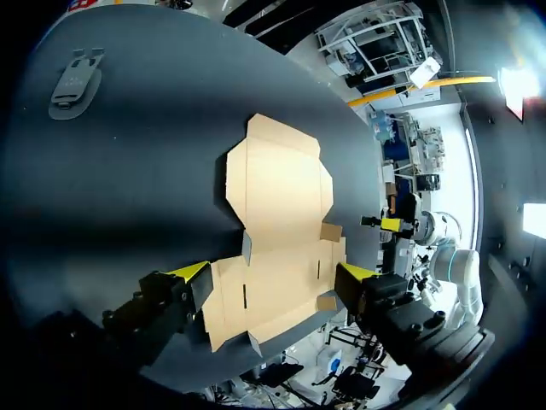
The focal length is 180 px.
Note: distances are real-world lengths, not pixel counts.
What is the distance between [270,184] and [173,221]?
0.158m

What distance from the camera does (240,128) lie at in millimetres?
253

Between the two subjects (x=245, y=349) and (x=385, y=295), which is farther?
(x=245, y=349)

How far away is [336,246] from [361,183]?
0.260 m

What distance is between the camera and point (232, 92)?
0.243 m

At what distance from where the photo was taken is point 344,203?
1.498 ft

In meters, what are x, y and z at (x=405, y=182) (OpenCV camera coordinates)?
(3.097, -0.424, 3.422)

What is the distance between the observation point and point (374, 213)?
644 millimetres

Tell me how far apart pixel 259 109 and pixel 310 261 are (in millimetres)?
304

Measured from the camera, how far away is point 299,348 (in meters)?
1.493

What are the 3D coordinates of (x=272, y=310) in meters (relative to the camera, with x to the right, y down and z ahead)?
(-0.003, 0.195, 0.277)

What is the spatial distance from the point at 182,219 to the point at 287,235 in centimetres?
17.8

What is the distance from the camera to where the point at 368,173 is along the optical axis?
61.5 cm

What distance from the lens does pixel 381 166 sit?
3404 mm

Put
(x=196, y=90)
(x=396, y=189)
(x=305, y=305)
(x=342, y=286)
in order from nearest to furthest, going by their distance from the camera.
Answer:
(x=342, y=286), (x=196, y=90), (x=305, y=305), (x=396, y=189)

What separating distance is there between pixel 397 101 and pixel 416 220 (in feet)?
14.071

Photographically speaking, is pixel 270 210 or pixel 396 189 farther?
pixel 396 189

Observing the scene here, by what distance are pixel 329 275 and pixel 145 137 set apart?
0.451 meters

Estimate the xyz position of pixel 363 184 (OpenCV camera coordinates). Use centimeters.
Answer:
(31.0, -5.4, 57.0)

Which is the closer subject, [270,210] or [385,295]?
[385,295]

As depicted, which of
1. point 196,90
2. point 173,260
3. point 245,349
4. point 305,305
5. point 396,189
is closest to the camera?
point 173,260

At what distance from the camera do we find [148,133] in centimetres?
16.5

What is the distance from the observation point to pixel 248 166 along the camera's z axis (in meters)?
0.256
